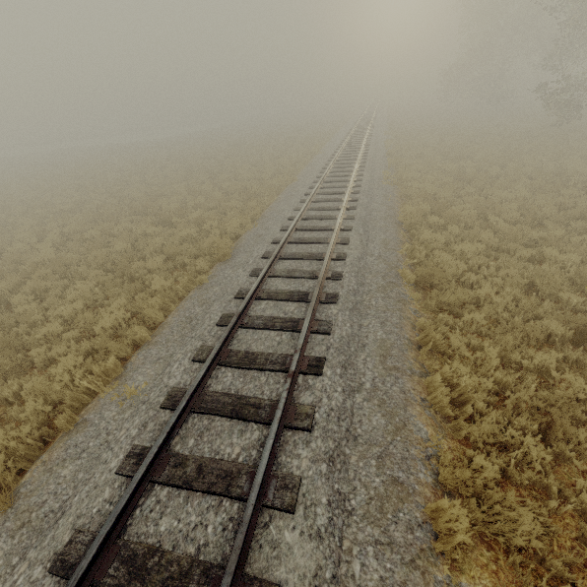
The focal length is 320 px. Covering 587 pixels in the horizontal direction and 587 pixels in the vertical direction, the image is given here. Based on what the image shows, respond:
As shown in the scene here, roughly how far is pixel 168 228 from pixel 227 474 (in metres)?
12.7

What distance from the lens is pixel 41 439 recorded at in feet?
18.0

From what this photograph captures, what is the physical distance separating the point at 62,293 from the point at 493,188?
17107 millimetres

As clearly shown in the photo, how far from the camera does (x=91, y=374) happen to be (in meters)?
6.56

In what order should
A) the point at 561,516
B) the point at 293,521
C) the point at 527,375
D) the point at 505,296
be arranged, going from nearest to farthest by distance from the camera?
the point at 293,521, the point at 561,516, the point at 527,375, the point at 505,296

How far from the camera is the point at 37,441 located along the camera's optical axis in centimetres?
542

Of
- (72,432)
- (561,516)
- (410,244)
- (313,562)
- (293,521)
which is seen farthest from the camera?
(410,244)

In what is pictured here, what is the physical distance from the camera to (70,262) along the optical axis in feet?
37.3

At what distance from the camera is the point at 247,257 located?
9999 millimetres

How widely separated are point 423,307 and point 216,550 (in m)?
6.29

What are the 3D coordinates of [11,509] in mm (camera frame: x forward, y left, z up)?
(4093, 3774, -2894)

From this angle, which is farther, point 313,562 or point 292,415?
point 292,415

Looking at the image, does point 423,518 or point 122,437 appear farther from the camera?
point 122,437

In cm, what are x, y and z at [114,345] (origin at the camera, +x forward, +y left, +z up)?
(688, 395, -115)

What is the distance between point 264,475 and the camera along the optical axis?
12.6 ft

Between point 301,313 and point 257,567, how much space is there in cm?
448

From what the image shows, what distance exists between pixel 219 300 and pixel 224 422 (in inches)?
144

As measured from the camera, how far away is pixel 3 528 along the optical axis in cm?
388

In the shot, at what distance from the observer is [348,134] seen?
101 feet

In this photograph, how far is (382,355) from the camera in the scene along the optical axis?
19.3ft

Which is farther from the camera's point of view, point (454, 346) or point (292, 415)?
point (454, 346)
